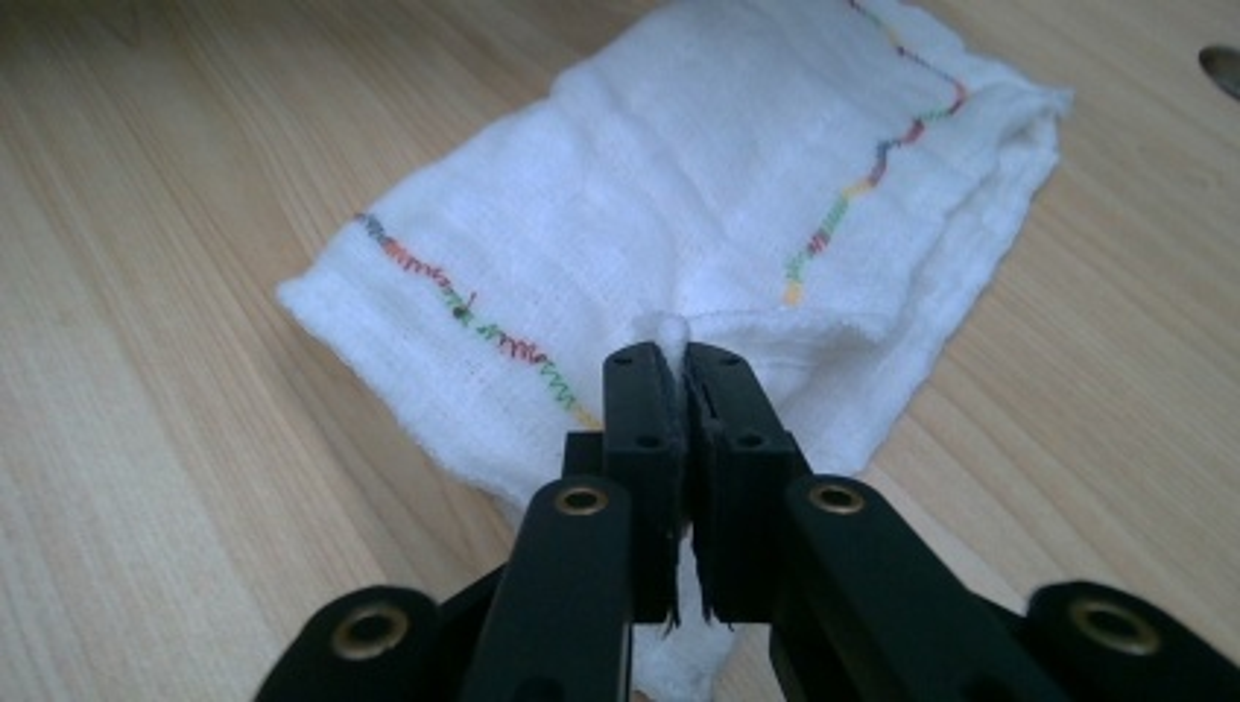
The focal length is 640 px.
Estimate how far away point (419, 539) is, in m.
0.138
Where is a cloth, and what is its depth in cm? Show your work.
Pixel: (688, 191)
Endpoints: (557, 79), (897, 418)
Apparent size = √((897 - 557)² + (418 - 79)²) = 480 px
Physical size ≈ 13.9 cm
Depth = focal length × physical size / apparent size = 640 × 13.9 / 480 = 18.5 cm
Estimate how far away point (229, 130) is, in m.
0.187
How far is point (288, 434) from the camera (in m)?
0.145
